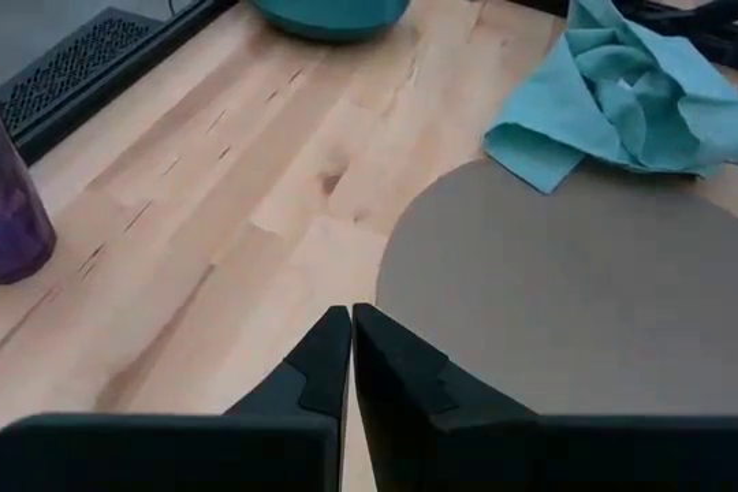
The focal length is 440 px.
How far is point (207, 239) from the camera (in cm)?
33.4
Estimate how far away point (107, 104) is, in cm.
41.1
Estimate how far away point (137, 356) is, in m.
0.280
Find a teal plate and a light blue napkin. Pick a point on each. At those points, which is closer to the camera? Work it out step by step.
Teal plate: at (340, 26), depth: about 46.7 cm
Light blue napkin: at (626, 101), depth: about 42.2 cm
Depths: 42.2 < 46.7
Closer: light blue napkin
